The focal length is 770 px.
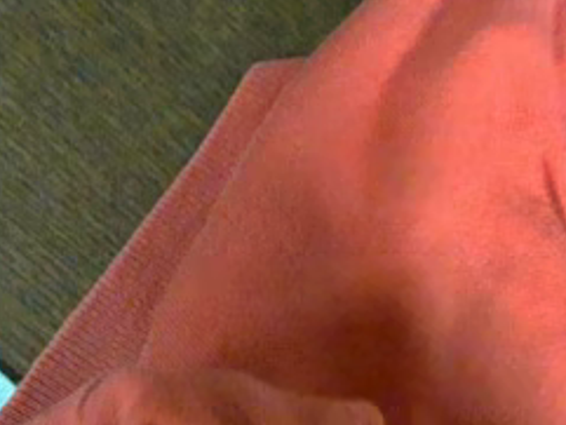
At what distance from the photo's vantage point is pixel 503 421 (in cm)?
14.9

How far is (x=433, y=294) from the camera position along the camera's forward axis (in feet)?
0.483

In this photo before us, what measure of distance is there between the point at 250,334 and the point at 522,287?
0.055m

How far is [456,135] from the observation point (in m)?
0.148

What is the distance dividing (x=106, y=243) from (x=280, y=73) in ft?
0.166

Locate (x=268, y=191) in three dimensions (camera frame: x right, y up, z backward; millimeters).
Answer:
(-3, 4, -148)

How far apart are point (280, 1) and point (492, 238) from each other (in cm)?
7.0

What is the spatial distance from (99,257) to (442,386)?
73 mm

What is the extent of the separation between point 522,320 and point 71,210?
0.304 feet

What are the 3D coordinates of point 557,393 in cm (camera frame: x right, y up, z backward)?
(5.5, -3.6, -15.0)

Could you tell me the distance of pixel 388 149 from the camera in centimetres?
14.9

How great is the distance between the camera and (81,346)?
0.483 ft

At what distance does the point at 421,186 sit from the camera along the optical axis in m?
0.147

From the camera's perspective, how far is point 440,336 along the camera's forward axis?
0.148 m

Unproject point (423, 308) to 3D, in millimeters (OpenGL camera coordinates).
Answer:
(27, -19, -147)

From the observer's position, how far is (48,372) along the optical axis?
146 millimetres

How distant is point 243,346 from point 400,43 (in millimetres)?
67

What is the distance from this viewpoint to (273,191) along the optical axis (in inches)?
5.84
